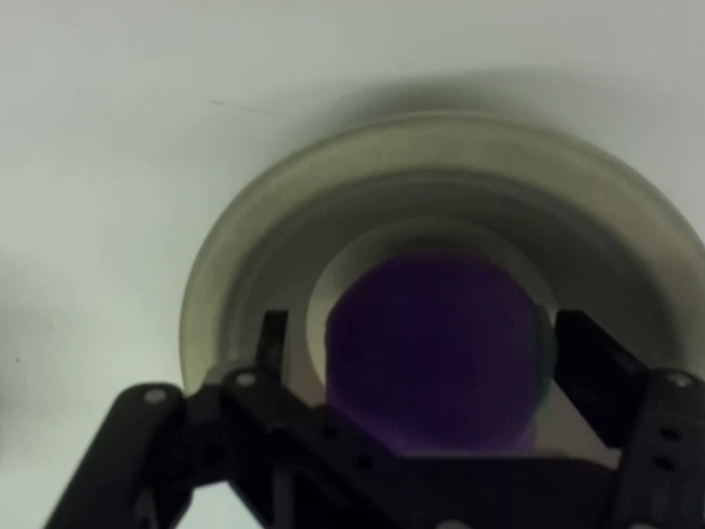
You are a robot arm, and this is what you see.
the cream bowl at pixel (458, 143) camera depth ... 6 inches.
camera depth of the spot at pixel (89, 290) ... 8 inches.
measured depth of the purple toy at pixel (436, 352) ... 6 inches.
